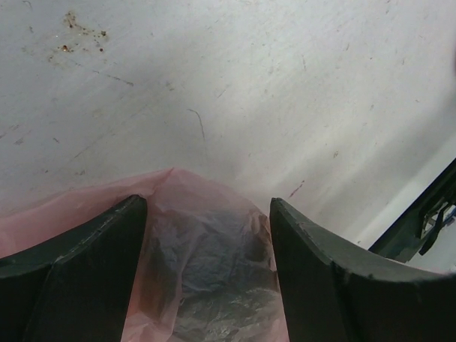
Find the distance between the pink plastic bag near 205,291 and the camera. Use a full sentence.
From the viewpoint of this photo, the pink plastic bag near 205,291 is 13.5cm away.
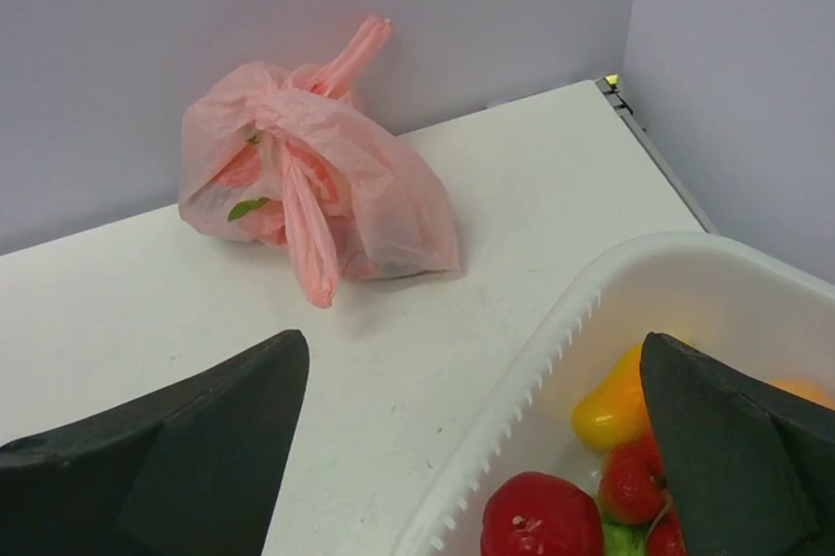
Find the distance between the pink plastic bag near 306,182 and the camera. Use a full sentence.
From the viewpoint of this photo, the pink plastic bag near 306,182 is 46.9cm away.
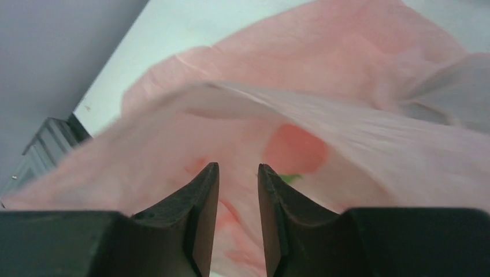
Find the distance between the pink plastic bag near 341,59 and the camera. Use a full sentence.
From the viewpoint of this photo, the pink plastic bag near 341,59 is 26.9cm away.
